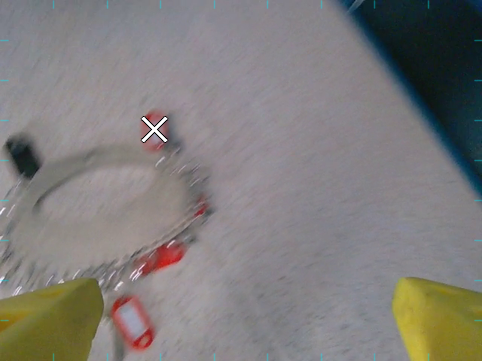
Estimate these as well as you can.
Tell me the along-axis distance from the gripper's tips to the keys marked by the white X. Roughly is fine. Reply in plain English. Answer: Looks like 26 centimeters.
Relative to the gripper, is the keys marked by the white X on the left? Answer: Yes.
